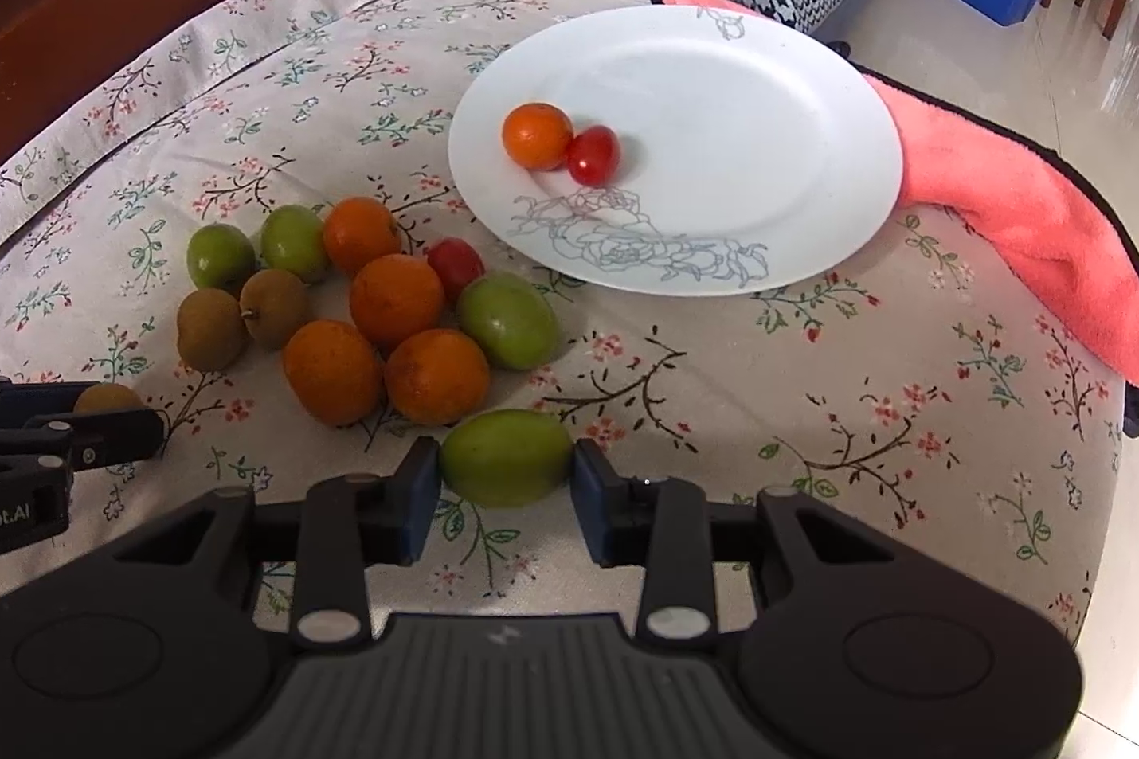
Scanning this photo from top to bottom, which of the cherry tomato at pixel 592,152 or the green fruit at pixel 508,458 do you reach last?
(a) the cherry tomato
(b) the green fruit
Answer:
b
In a depth map from this camera where larger values mean farther, would the cherry tomato at pixel 592,152 have a smaller value than the green fruit at pixel 508,458?
(a) no
(b) yes
Answer:
a
If the green fruit at pixel 508,458 and the cherry tomato at pixel 592,152 were lined up directly in front of the lens without changing how far each is from it, which would stay fully visible, the green fruit at pixel 508,458 or the cherry tomato at pixel 592,152?
(a) the green fruit
(b) the cherry tomato
Answer:
a
